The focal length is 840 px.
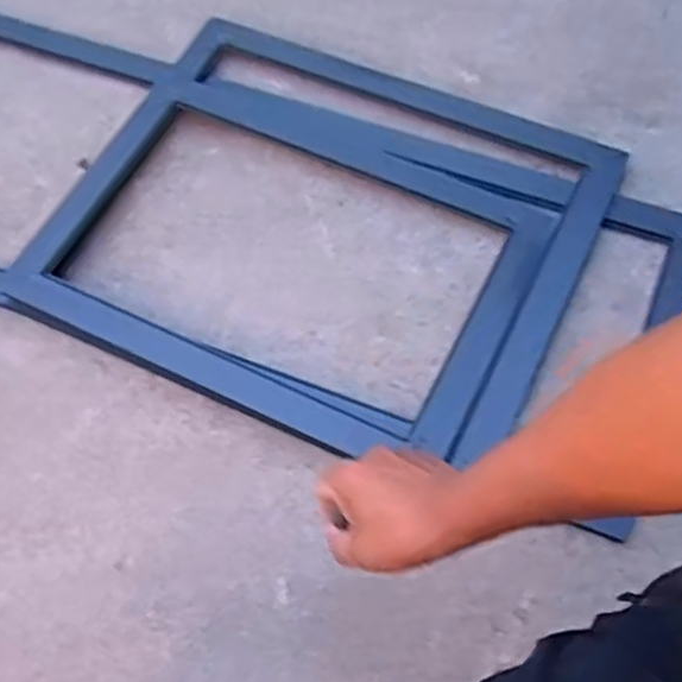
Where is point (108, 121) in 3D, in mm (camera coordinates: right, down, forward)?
(-288, -267, 1039)

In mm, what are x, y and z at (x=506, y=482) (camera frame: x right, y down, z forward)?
(94, 83, 485)

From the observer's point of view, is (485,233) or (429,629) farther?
(485,233)

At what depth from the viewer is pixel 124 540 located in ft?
2.569

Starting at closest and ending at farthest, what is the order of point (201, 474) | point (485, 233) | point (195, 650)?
1. point (195, 650)
2. point (201, 474)
3. point (485, 233)

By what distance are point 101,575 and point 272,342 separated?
0.290 meters

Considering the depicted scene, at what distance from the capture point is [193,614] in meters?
0.751

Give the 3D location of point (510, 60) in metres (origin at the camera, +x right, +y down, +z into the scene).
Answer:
(0.205, -0.341, 1.070)

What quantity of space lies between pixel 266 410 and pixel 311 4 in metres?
0.594

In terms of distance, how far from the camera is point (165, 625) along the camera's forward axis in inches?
29.33

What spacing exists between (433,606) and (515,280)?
359 millimetres

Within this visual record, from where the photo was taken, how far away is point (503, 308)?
902mm

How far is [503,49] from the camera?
108.2 cm

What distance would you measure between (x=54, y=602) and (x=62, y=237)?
15.42 inches

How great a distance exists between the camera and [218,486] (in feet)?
2.675

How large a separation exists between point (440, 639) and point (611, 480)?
1.205 feet

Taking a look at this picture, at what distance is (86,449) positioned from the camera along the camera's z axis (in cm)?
82.7

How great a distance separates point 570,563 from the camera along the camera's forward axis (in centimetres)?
76.8

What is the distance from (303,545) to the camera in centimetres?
78.4

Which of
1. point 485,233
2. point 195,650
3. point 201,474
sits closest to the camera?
point 195,650

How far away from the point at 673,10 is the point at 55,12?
792 mm

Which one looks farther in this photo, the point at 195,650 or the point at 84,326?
the point at 84,326
